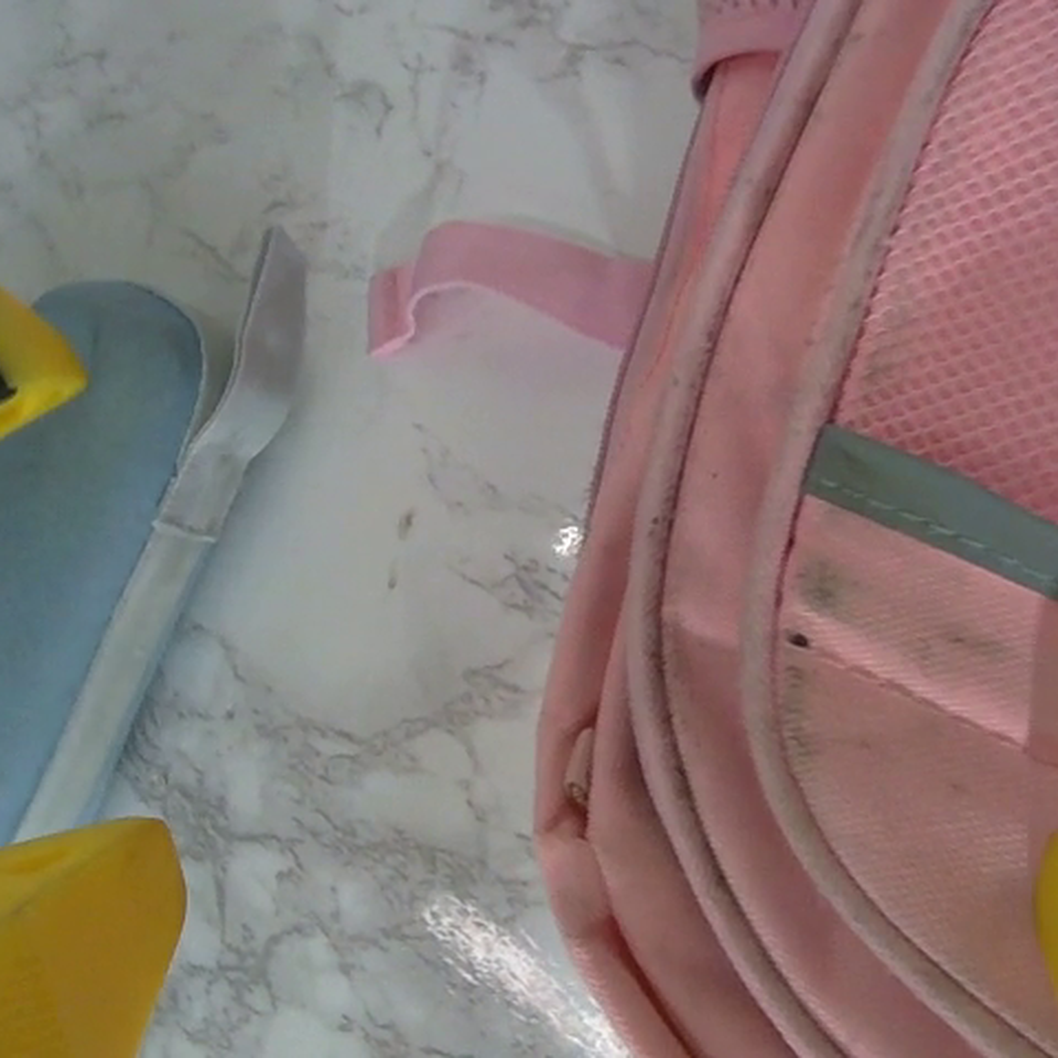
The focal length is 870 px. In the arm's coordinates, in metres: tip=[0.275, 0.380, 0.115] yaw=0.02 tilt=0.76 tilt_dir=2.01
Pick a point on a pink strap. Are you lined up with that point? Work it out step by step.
Pink strap: pixel (591, 292)
Where the gripper would land, going straight down: (678, 849)
Offset right in the picture ≈ -0.040 m
Offset up in the picture ≈ 0.126 m
Picture right, in the arm's axes = (cos(yaw), sin(yaw)) = (cos(0.02), sin(0.02)) = (1.000, 0.020)
Picture up, in the arm's axes = (-sin(yaw), cos(yaw)) = (-0.020, 1.000)
Move = offset right * picture right + offset up * picture up = -0.040 * (1.000, 0.020) + 0.126 * (-0.020, 1.000) = (-0.043, 0.125) m
Target = tip + move = (0.275, 0.380) + (-0.043, 0.125) = (0.232, 0.505) m
Length of the move = sqrt((-0.043)^2 + 0.125^2) = 0.132 m
Lined up (within 0.02 m)? 0.132 >= 0.02, so no
